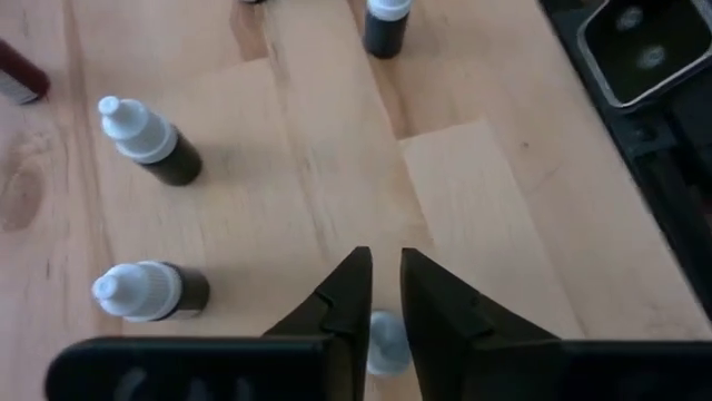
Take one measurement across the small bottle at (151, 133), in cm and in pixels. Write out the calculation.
True span ~ 1.8 cm
Edge pixels: (133, 160), (163, 117)
Span in the image = sqrt((163 - 133)**2 + (160 - 117)**2) = 52 px
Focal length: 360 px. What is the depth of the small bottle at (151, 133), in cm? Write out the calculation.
Depth = focal length * true span / span in the image = 360 * 1.8 / 52 = 12.5 cm
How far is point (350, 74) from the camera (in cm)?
16.7
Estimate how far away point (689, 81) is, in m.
0.13
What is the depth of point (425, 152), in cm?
16.1
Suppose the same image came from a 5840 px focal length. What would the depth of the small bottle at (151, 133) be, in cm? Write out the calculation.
Depth = focal length * true span / span in the image = 5840 * 1.8 / 52 = 202.2 cm
